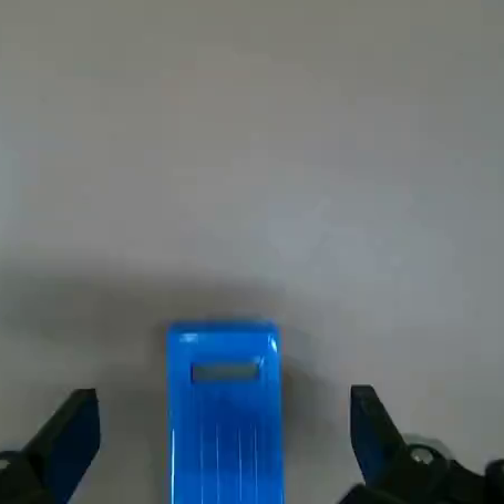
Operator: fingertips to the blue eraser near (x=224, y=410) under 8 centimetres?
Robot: yes
